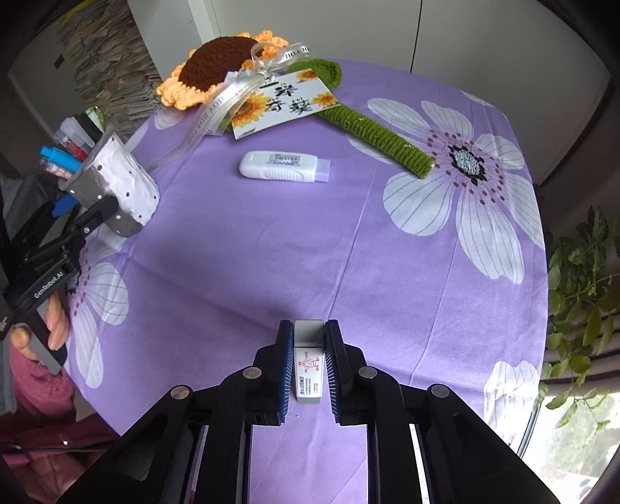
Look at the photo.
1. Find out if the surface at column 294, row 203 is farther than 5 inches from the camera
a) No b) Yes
b
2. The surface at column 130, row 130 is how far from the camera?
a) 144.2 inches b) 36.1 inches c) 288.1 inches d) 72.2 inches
b
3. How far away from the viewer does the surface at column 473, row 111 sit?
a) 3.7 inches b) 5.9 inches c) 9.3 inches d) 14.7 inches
c
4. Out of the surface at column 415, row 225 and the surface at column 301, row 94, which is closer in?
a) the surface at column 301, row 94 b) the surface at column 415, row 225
b
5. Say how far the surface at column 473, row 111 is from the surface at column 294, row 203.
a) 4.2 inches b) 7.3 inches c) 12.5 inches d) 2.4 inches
c
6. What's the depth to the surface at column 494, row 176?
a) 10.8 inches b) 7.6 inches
b
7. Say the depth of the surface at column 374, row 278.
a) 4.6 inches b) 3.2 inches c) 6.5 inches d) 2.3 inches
c
